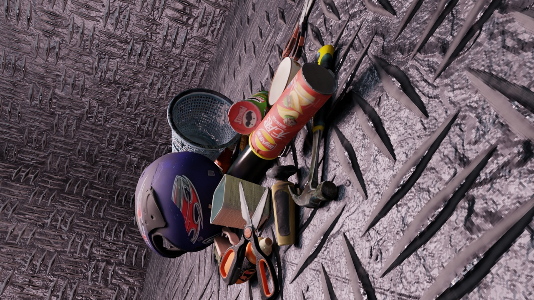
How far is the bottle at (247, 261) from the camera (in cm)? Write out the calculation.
Edge pixels: (272, 240), (235, 283)
Physical size parallel to the image plane: about 11.6 cm
Size in pixels = sqrt((272 - 235)^2 + (283 - 240)^2) = 57 px
Focal length: about 380 px
Depth = focal length * physical size / size in pixels = 380 * 11.6 / 57 = 77.3 cm
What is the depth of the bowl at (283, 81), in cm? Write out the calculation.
Edge pixels: (297, 62), (268, 103)
Physical size parallel to the image plane: about 11.1 cm
Size in pixels = sqrt((297 - 268)^2 + (103 - 62)^2) = 50 px
Depth = focal length * physical size / size in pixels = 380 * 11.1 / 50 = 84.4 cm
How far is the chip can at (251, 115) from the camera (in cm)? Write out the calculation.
Edge pixels: (229, 124), (269, 105)
Physical size parallel to the image plane: about 10.3 cm
Size in pixels = sqrt((269 - 229)^2 + (124 - 105)^2) = 44 px
Depth = focal length * physical size / size in pixels = 380 * 10.3 / 44 = 89.0 cm
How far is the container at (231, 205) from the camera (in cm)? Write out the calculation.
Edge pixels: (211, 204), (269, 204)
Physical size parallel to the image plane: about 13.0 cm
Size in pixels = 269 - 211 = 58 px
Depth = focal length * physical size / size in pixels = 380 * 13.0 / 58 = 85.2 cm
